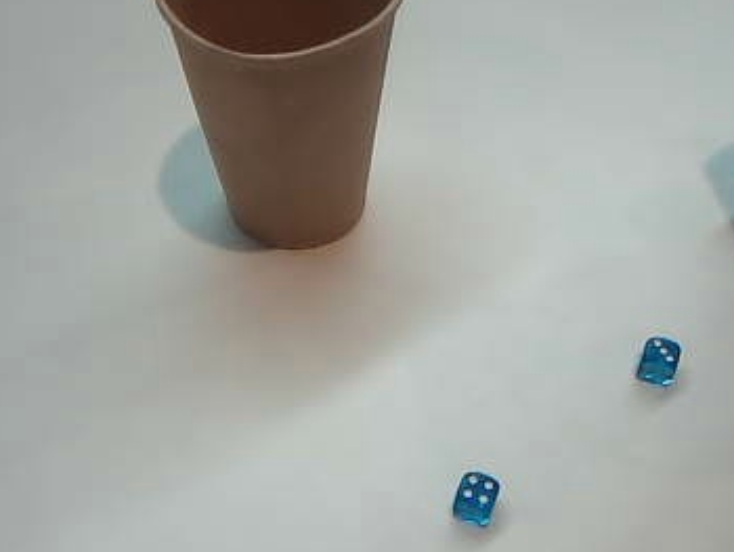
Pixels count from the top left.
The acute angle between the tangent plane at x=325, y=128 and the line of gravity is 7°.
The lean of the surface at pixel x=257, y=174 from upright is 8°.
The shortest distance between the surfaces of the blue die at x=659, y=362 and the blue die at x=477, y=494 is 68 mm.
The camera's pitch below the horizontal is 49°.
